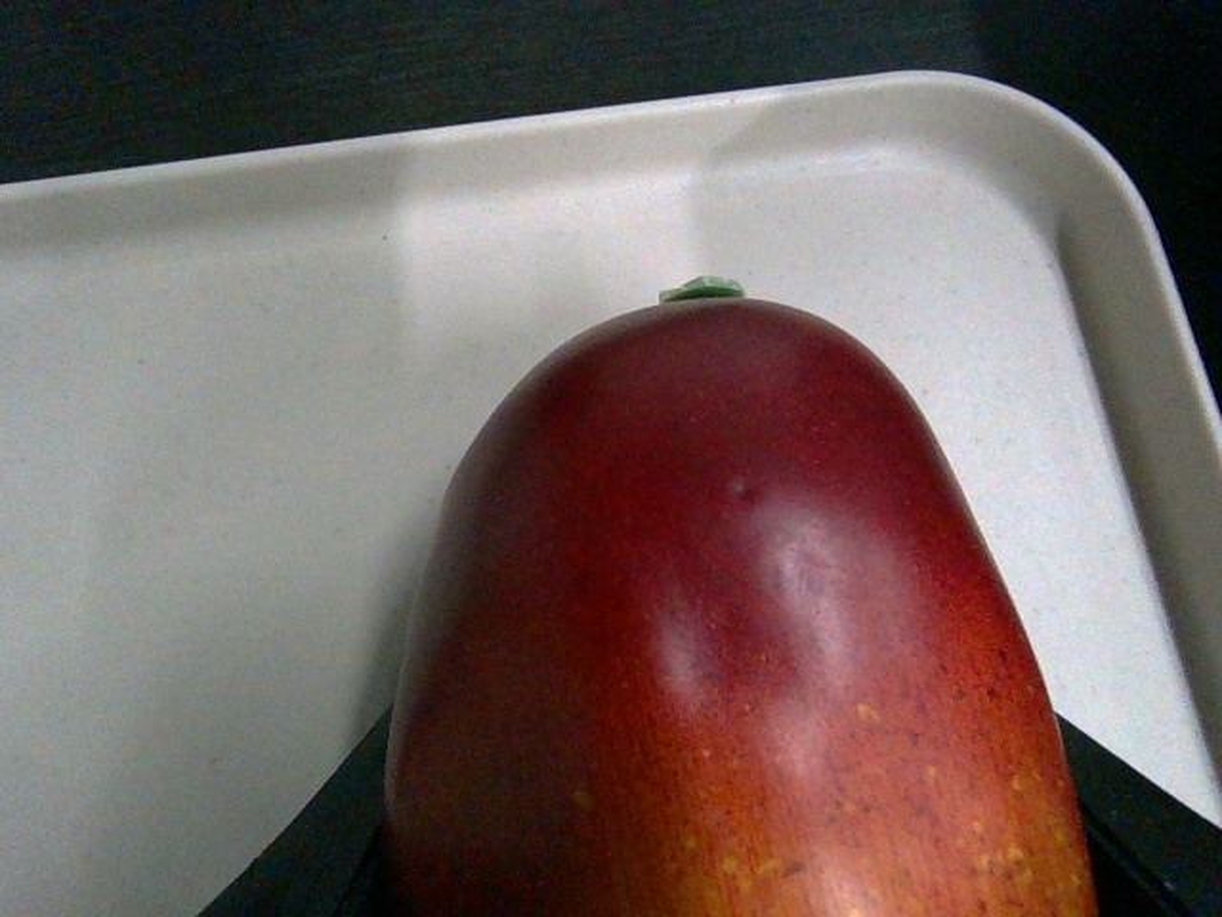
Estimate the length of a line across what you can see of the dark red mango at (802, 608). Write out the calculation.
Physical size ≈ 5.3 cm
Edge pixels: (422, 608), (1014, 608)
Size in pixels = 1014 - 422 = 592 px
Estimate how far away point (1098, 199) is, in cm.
11.5
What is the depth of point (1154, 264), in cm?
10.9
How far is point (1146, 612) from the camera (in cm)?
10.9
